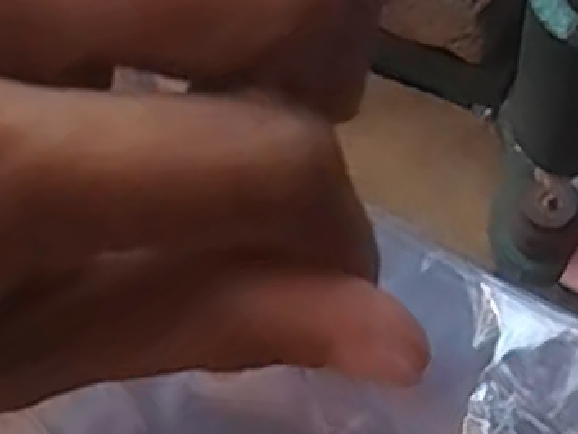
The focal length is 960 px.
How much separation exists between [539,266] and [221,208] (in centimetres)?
30.8

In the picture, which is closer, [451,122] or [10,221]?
[10,221]

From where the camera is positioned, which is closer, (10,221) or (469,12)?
(10,221)

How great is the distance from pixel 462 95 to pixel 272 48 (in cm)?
35.9

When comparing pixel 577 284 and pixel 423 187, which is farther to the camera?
pixel 423 187

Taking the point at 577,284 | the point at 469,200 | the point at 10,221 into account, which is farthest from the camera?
the point at 469,200

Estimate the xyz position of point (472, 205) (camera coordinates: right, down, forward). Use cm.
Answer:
(8.5, -0.5, 44.5)

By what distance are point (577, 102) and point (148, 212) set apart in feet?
0.647

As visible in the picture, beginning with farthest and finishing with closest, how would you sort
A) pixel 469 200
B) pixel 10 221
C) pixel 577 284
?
pixel 469 200
pixel 577 284
pixel 10 221

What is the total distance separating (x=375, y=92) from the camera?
1.530ft

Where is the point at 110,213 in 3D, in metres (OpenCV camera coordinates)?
(-0.018, 0.000, 0.100)

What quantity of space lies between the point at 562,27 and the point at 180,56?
16.3 cm

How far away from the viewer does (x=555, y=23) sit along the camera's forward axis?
0.244 metres

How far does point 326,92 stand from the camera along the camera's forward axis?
0.119 metres

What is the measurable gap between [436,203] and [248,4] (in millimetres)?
353

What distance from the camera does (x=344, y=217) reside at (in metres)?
0.114

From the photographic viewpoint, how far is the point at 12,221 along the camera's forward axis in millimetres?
97

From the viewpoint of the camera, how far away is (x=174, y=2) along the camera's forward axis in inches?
4.09

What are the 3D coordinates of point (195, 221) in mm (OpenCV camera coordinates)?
(-10, 0, 104)

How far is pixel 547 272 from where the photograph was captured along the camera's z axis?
0.390 meters

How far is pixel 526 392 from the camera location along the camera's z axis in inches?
15.76

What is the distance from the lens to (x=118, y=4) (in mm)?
103

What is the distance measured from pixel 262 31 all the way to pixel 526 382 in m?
0.324
